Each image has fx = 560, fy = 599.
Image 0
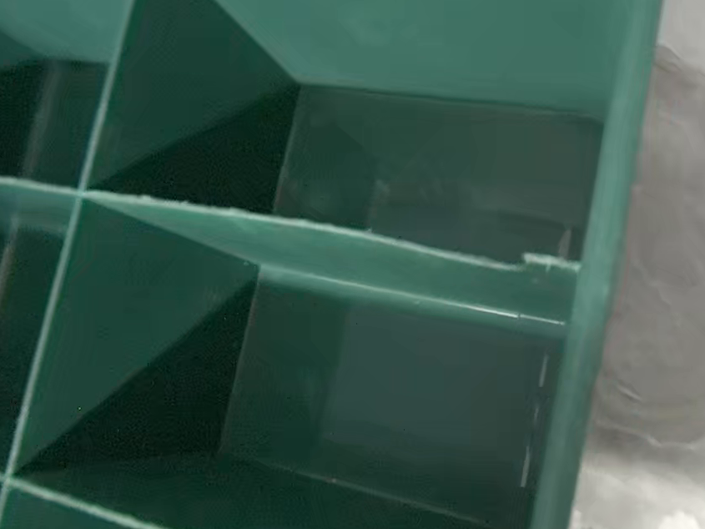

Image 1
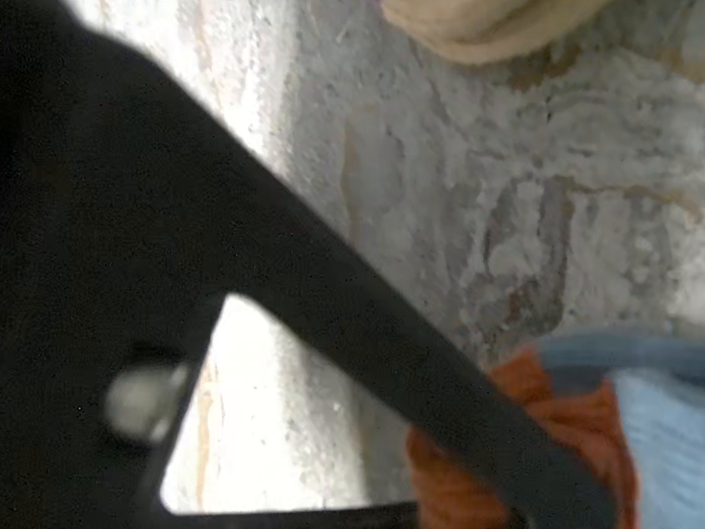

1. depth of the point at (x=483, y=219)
About 10.1 centimeters
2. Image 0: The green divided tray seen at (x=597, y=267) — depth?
About 7.5 centimeters
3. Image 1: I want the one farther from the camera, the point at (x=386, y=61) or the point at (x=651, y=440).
The point at (x=386, y=61)
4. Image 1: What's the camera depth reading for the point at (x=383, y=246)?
About 11.8 centimeters
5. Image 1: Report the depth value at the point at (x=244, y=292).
About 5.2 centimeters
